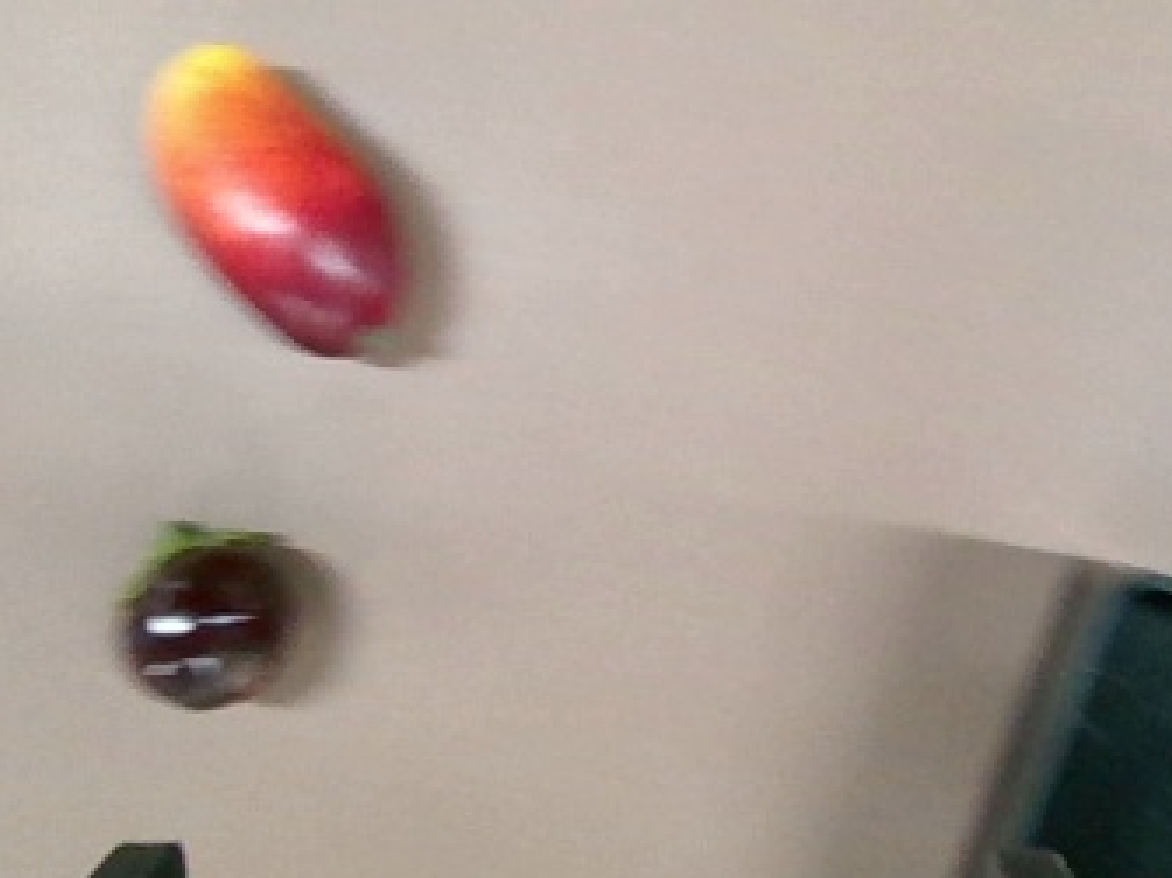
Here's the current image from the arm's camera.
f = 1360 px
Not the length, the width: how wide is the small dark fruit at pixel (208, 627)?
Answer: I'd estimate 0.057 m.
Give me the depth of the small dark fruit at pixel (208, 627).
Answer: Depth: 0.470 m.
